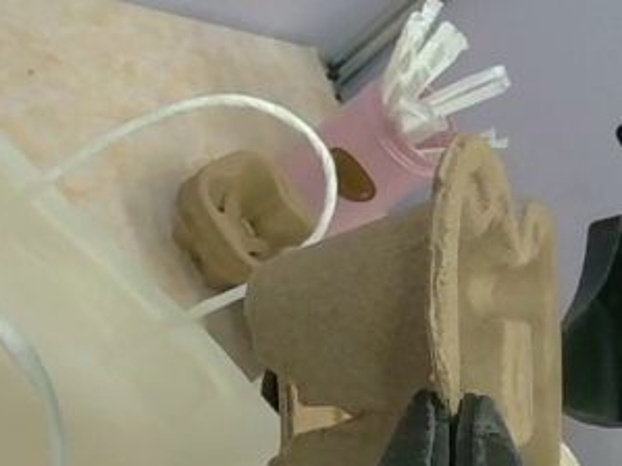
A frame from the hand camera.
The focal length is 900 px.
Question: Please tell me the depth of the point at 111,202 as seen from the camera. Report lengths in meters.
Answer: 0.759 m

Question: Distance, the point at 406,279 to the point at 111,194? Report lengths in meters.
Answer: 0.631 m

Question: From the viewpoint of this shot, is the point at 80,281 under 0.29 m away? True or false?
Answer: False

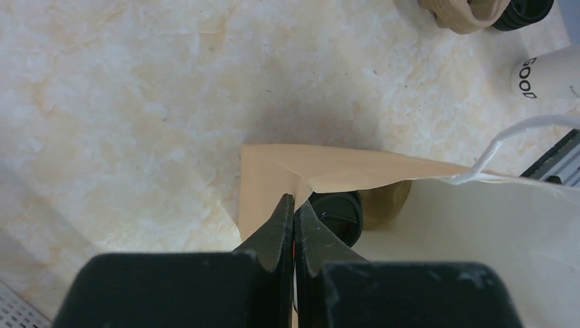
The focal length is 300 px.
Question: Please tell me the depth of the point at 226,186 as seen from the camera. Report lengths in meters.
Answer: 0.374 m

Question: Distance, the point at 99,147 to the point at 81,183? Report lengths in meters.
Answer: 0.045 m

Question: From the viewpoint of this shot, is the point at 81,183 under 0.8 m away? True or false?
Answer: True

